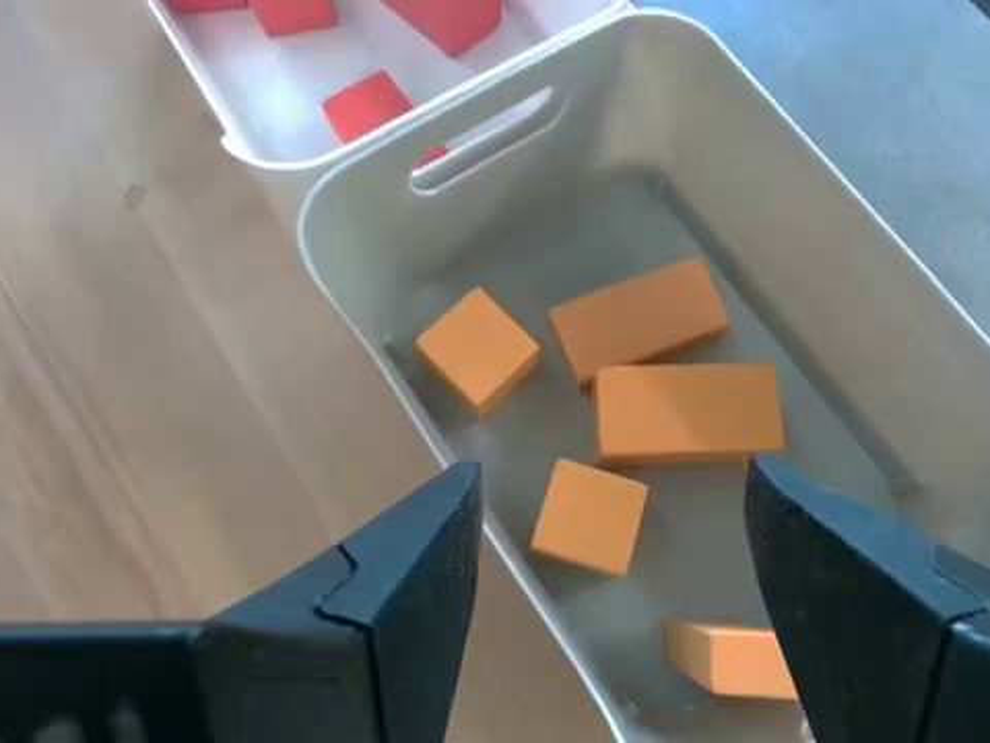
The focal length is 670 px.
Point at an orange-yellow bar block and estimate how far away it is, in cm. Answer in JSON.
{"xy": [689, 413], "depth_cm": 21.8}
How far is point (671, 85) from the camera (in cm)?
22.2
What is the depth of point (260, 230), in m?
0.270
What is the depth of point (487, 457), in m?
0.248
